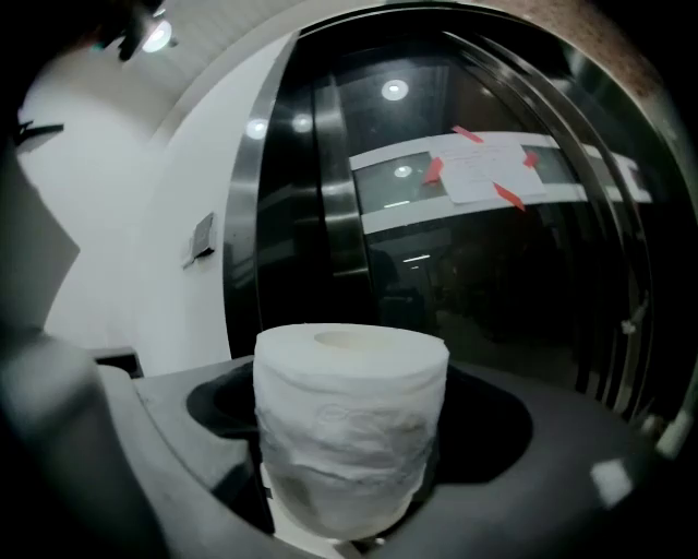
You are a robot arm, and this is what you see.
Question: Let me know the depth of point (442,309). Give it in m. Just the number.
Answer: 0.324

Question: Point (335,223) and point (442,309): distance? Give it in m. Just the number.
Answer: 0.321

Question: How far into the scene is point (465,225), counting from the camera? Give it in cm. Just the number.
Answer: 31.9

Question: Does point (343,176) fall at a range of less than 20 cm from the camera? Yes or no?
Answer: No.

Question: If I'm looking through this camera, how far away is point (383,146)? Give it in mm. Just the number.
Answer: 388

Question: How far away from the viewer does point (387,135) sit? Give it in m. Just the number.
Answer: 0.387

